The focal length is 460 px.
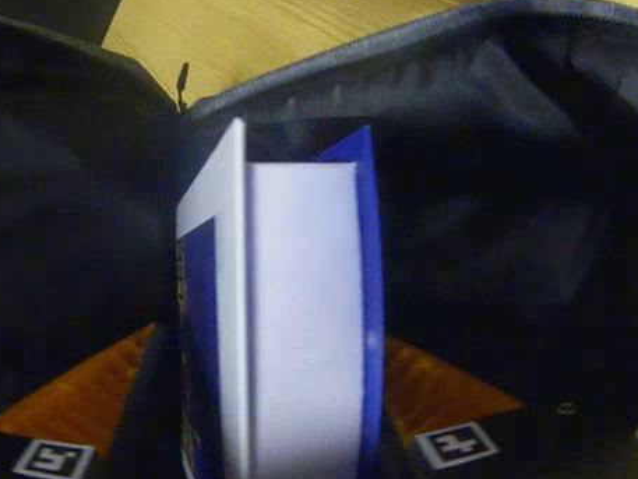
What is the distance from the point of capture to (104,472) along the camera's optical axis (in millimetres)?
62

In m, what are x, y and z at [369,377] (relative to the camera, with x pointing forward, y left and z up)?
(0.082, -0.010, -0.030)

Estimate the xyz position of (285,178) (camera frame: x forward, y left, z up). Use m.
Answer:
(0.079, 0.006, 0.012)

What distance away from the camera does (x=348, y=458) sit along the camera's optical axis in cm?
8.0

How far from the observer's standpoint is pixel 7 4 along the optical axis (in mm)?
331

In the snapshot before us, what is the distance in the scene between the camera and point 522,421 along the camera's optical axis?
7.4cm

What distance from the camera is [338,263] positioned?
0.267ft

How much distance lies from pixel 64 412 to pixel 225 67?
30.5 centimetres

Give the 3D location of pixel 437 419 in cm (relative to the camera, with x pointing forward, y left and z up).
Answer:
(8.5, -2.6, -4.4)

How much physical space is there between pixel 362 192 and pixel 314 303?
0.025 m

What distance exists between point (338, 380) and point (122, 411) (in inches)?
1.94

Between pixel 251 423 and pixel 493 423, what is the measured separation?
46mm

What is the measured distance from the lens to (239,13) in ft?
0.991

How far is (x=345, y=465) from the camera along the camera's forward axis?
0.080 m

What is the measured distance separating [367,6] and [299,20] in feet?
0.183

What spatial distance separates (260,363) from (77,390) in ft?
0.181

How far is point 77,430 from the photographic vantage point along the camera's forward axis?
75 millimetres

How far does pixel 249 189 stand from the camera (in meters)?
0.077
